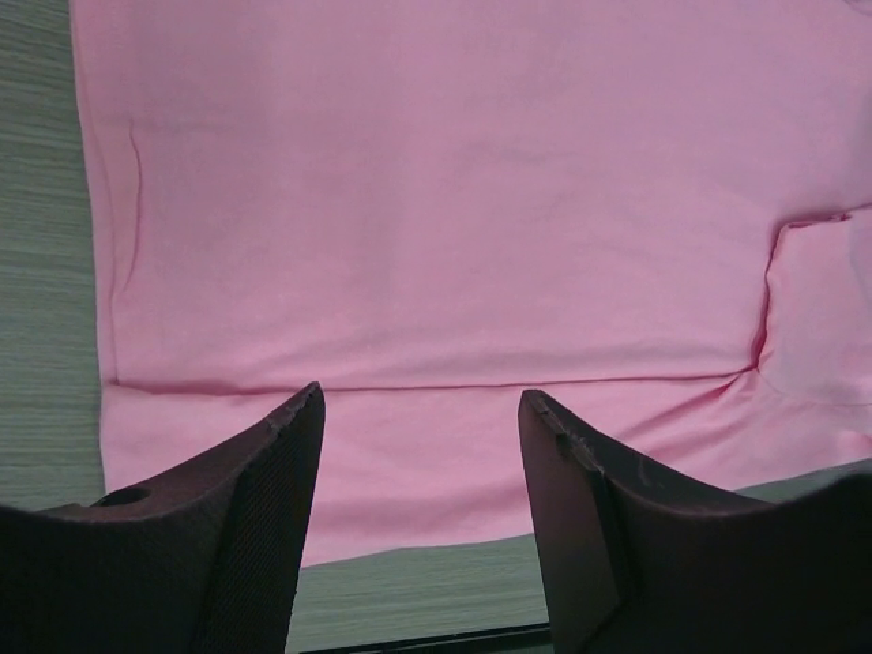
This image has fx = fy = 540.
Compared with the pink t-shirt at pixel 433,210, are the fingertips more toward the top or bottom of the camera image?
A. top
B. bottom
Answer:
B.
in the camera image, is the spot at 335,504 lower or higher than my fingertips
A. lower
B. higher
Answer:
A.
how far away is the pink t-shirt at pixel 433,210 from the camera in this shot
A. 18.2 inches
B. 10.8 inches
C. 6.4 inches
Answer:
B.
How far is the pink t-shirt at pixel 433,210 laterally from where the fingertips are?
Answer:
0.1 inches to the right.
